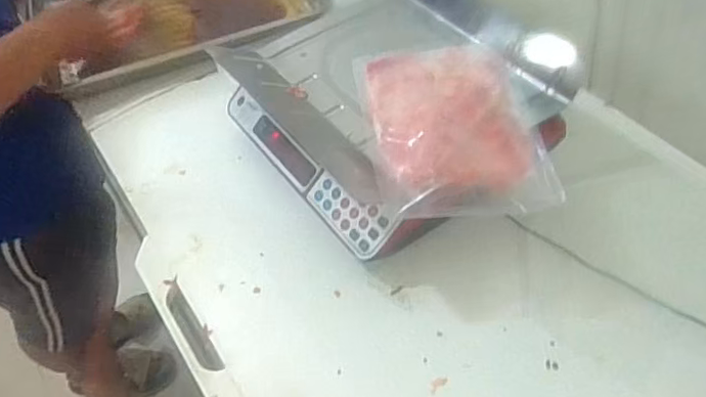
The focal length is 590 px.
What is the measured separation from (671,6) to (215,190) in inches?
25.38

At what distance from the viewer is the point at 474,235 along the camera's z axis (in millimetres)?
726

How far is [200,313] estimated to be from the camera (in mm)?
694

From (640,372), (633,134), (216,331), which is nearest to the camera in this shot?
(640,372)

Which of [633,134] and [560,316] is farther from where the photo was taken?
[633,134]

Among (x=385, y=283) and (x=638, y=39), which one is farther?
(x=638, y=39)

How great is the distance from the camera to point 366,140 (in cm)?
69.0

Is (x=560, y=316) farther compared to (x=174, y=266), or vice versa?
(x=174, y=266)

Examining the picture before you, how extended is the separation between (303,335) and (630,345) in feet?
1.145

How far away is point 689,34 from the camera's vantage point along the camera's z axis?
76.8 cm

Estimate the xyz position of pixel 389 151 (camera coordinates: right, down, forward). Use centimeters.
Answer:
(4.1, -5.2, 66.2)

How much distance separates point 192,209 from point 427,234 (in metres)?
0.310

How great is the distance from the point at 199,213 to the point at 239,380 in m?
0.235

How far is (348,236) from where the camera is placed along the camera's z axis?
2.284 ft

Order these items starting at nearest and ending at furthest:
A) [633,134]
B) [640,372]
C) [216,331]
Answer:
[640,372], [216,331], [633,134]

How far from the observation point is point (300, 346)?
26.00 inches

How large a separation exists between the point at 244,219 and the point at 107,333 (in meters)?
1.037

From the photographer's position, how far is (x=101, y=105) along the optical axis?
3.034ft

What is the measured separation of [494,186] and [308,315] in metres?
0.255

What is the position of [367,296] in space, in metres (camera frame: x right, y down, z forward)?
(0.017, 0.114, 0.689)

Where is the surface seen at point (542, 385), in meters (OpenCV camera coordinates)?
(0.196, 0.193, 0.612)

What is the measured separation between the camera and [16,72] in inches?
32.97

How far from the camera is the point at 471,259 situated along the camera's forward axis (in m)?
0.709
